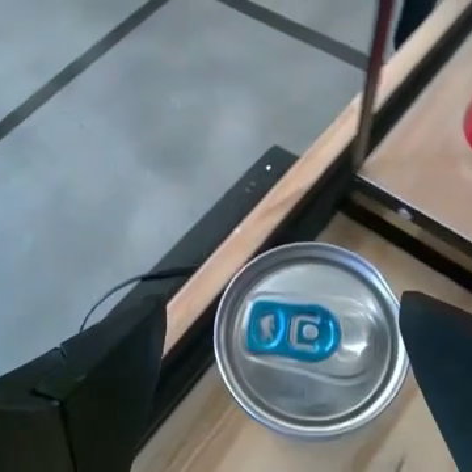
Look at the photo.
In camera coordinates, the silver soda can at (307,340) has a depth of 8.8 inches.
